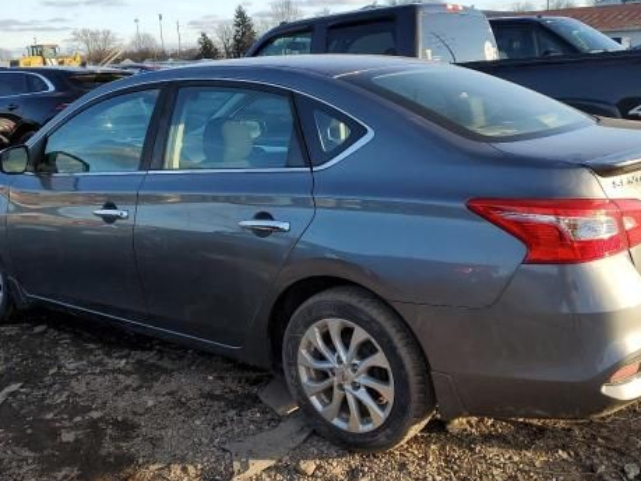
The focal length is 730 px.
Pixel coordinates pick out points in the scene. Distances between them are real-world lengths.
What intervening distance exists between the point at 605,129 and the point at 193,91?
76.4 inches

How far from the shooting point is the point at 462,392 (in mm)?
2740

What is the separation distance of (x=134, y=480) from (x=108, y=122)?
198cm

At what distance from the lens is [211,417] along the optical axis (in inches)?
137

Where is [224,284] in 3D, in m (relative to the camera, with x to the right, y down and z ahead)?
(-0.44, 0.20, 3.34)

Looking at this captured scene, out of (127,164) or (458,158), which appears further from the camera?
(127,164)

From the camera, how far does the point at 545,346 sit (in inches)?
99.7

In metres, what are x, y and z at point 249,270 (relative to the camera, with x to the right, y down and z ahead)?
(-0.31, 0.13, 3.21)

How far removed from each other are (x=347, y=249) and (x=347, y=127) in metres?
0.53

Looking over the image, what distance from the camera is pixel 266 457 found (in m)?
3.10

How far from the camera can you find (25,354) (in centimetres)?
436

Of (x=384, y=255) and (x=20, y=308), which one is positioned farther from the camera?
(x=20, y=308)

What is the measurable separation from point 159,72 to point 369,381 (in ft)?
6.60

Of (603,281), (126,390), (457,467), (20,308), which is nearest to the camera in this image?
(603,281)

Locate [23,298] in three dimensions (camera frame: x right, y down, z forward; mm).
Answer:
(-1867, 364, 4563)

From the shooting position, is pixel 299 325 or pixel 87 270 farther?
pixel 87 270

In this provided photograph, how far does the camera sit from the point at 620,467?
287 cm

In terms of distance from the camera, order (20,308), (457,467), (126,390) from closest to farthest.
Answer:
(457,467) → (126,390) → (20,308)

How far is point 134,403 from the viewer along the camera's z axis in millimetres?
3667

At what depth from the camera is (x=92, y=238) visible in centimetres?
391

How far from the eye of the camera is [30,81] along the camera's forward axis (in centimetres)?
1040

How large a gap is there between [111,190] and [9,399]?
1218 mm

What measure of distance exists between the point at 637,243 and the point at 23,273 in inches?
138
